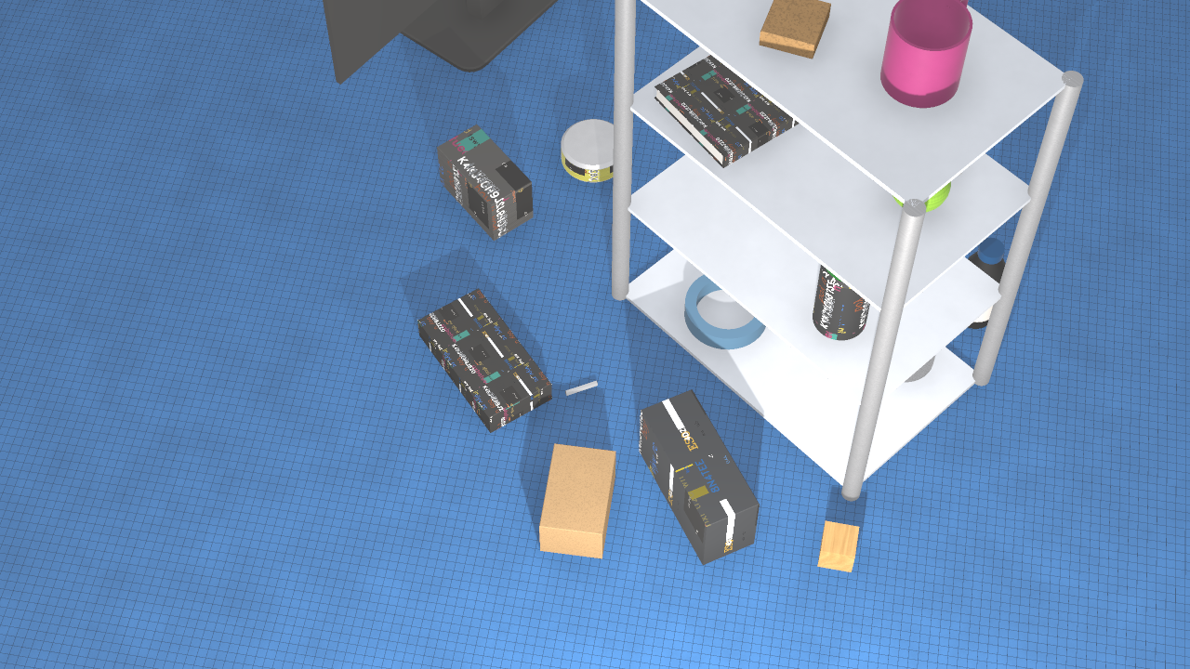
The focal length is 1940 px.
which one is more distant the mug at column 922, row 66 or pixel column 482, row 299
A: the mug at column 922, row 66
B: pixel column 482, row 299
B
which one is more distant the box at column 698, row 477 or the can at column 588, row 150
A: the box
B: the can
B
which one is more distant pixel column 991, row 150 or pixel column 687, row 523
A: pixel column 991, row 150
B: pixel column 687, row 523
A
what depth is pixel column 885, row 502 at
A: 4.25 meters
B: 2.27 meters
B
